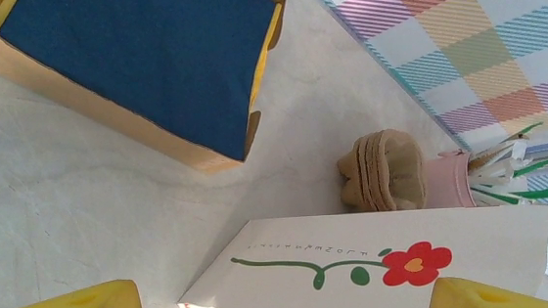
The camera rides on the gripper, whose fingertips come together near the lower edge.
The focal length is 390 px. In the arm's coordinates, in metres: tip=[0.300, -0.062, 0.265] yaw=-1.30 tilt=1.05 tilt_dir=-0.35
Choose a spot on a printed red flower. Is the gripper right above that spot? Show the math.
Printed red flower: pixel (418, 265)
Going straight down, the gripper lands at: (26, 290)
Error right in the picture ~ 0.141 m
Error up in the picture ~ 0.012 m
Picture right, in the arm's axes = (cos(yaw), sin(yaw)) = (cos(-1.30), sin(-1.30)) = (0.267, -0.964)
Picture up, in the arm's axes = (-sin(yaw), cos(yaw)) = (0.964, 0.267)
Move = error right * picture right + error up * picture up = 0.141 * (0.267, -0.964) + 0.012 * (0.964, 0.267) = (0.049, -0.133) m
Goal = tip + move = (0.300, -0.062) + (0.049, -0.133) = (0.349, -0.195) m
Distance to move = sqrt(0.049**2 + (-0.133)**2) = 0.142 m
Lined up (within 0.02 m)? 0.142 >= 0.02, so no
